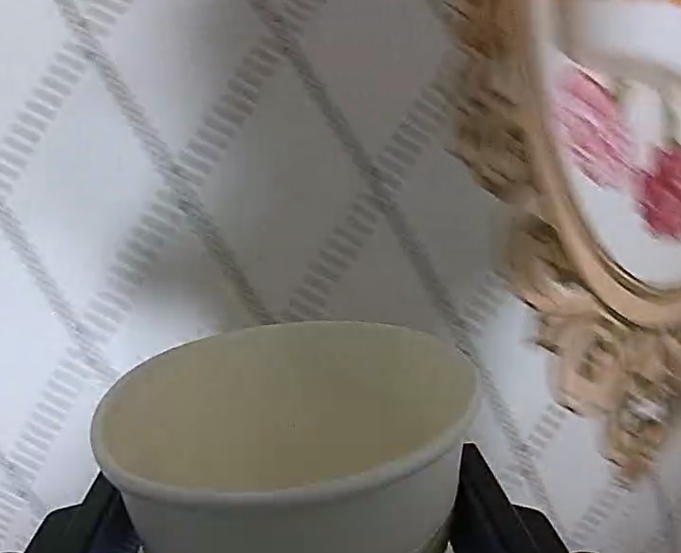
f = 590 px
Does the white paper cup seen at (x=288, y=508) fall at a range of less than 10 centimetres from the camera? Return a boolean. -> true
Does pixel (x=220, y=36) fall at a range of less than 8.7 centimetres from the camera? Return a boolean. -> false
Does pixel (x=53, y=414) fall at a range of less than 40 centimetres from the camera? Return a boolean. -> true
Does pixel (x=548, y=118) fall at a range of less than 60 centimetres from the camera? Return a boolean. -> true
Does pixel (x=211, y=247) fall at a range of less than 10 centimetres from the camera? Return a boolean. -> false
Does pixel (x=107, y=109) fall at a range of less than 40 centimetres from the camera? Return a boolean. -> true
